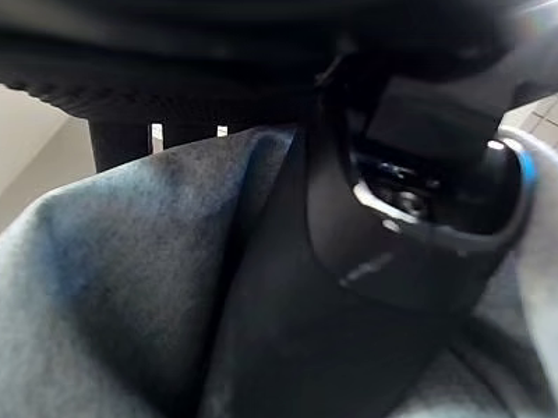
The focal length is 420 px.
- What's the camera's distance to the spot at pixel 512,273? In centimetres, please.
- about 7.3cm
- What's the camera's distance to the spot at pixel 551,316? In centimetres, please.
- about 6.9cm
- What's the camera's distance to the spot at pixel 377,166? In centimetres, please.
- about 6.9cm
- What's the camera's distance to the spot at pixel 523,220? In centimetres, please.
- about 7.1cm
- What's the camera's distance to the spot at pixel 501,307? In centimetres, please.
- about 7.6cm
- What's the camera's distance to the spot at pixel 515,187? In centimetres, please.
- about 7.1cm
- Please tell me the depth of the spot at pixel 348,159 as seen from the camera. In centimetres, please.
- about 6.5cm
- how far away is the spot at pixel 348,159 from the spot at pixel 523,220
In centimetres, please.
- about 3.1cm
